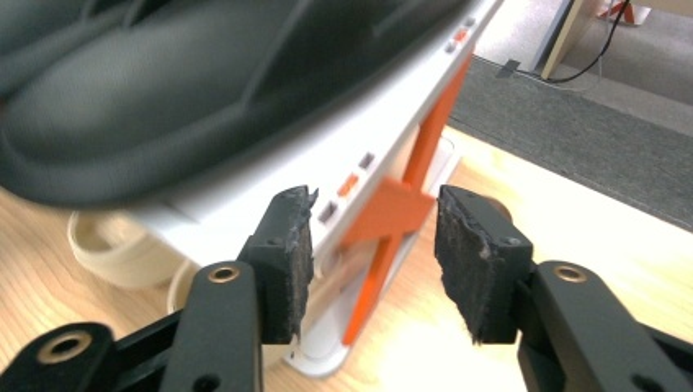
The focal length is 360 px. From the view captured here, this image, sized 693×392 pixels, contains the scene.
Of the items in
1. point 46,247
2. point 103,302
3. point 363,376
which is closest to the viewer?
point 363,376

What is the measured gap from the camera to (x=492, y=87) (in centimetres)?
138.9

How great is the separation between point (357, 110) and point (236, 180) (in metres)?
0.057

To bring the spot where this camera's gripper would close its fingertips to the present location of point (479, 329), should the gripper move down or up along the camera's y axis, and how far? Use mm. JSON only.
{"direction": "down", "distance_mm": 23}

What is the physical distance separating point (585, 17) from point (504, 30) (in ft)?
1.109

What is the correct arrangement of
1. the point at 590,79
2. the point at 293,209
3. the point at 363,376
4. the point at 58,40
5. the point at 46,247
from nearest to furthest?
1. the point at 293,209
2. the point at 58,40
3. the point at 363,376
4. the point at 46,247
5. the point at 590,79

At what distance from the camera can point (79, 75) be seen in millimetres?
133

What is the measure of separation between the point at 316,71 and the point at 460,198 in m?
0.075

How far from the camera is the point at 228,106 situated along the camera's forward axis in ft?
0.419

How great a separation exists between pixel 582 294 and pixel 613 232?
0.978 ft

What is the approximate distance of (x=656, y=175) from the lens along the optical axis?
1100 mm

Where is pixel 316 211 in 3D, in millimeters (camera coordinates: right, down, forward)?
(-9, 5, 112)

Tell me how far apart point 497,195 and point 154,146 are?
290 millimetres

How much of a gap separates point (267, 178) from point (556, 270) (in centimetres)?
9.6

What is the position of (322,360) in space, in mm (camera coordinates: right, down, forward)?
(-16, 113, 242)

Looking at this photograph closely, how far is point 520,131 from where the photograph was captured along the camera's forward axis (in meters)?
1.241

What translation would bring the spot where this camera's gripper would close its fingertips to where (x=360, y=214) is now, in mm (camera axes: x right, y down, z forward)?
(-3, 2, 40)

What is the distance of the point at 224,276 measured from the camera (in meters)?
0.068

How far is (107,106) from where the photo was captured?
0.416 ft

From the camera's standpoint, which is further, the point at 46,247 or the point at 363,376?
the point at 46,247

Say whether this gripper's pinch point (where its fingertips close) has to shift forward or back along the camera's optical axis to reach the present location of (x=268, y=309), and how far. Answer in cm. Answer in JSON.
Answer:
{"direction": "back", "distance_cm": 3.9}

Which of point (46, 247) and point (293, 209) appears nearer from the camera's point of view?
point (293, 209)

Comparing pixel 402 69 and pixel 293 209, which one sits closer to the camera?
pixel 293 209

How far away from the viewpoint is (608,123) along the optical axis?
48.86 inches

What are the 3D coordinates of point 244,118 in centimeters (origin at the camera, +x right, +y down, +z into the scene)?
(-3.6, -2.8, 12.7)

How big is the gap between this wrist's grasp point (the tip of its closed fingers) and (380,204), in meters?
0.056

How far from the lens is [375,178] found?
0.441 feet
